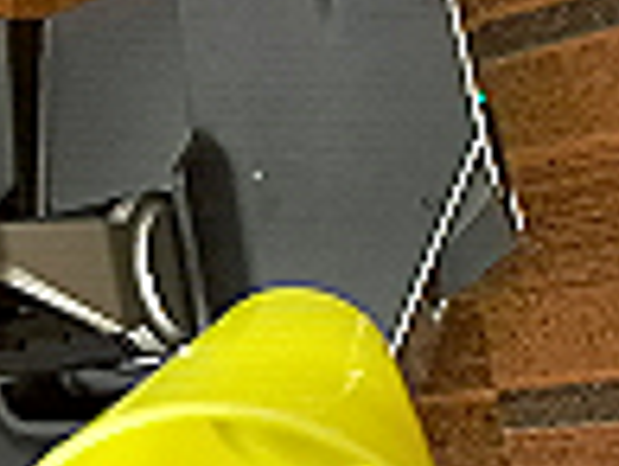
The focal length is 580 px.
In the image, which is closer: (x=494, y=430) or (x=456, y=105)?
(x=456, y=105)

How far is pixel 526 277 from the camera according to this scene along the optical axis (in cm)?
67.1

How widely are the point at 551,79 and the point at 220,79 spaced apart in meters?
0.405

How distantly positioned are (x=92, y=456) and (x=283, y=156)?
0.350 metres

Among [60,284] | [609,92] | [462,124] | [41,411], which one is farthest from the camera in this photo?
[609,92]

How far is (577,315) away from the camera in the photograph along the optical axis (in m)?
0.655

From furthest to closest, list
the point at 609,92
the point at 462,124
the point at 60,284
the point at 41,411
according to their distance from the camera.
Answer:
1. the point at 609,92
2. the point at 41,411
3. the point at 462,124
4. the point at 60,284

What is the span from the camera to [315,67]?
0.454m

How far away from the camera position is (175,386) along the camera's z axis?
0.409ft

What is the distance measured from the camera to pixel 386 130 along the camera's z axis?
1.410 feet

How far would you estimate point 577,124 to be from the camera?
65.5cm

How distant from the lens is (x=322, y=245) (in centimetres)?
43.8

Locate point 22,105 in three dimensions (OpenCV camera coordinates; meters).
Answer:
(-0.285, -0.127, 0.579)

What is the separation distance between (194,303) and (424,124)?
21.4 cm

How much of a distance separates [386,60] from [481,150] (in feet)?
0.331

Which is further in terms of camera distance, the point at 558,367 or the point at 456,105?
the point at 558,367

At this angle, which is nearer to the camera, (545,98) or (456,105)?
(456,105)

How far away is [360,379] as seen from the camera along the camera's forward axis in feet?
0.441

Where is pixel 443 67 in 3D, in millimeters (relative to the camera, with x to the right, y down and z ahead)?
(98, -121, 421)

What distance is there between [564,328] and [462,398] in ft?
0.479

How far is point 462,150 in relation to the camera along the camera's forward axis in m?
0.408

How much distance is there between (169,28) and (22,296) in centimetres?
32.3

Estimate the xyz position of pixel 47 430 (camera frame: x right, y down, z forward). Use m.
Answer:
(-0.220, 0.167, 0.485)
